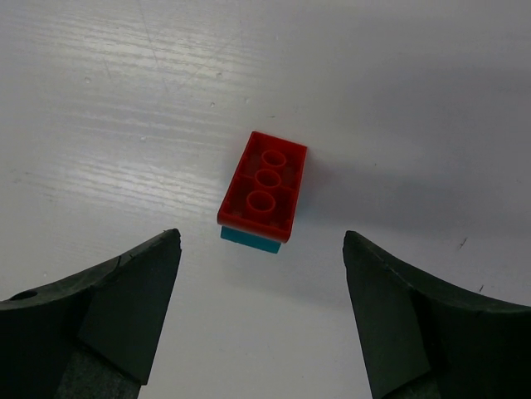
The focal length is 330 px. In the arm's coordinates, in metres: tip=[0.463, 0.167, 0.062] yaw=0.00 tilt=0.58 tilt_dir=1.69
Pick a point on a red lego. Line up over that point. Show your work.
Red lego: pixel (264, 184)
Where the gripper would land: (260, 238)
Gap right in the picture ~ 0.001 m
Gap up in the picture ~ 0.023 m
Picture right, in the arm's axes = (cos(yaw), sin(yaw)) = (cos(0.00), sin(0.00)) = (1.000, 0.000)
Picture up, in the arm's axes = (-sin(yaw), cos(yaw)) = (0.000, 1.000)
Move = gap right * picture right + gap up * picture up = 0.001 * (1.000, 0.000) + 0.023 * (0.000, 1.000) = (0.001, 0.023) m
Target = tip + move = (0.463, 0.167) + (0.001, 0.023) = (0.464, 0.190) m
Length of the move = sqrt(0.001**2 + 0.023**2) = 0.023 m
Lined up before the move (within 0.02 m)? 0.023 >= 0.02, so no
